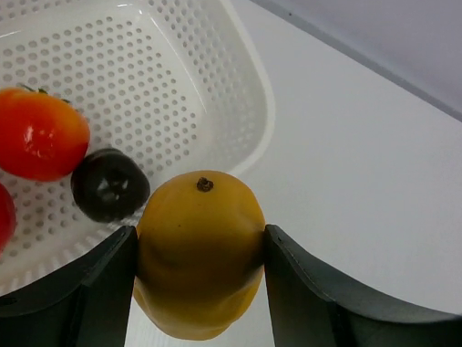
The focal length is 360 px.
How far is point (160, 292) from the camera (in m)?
0.13
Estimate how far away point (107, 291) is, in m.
0.10
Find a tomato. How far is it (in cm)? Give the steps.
Position in the image: (33, 134)
Opposite edges: (14, 175), (50, 96)
Apparent size = sqrt((50 - 14)^2 + (175 - 96)^2) = 87 px
True size ≈ 6.4 cm
Depth = focal length * true size / apparent size = 360 * 6.4 / 87 = 26.5 cm
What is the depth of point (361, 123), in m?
0.51
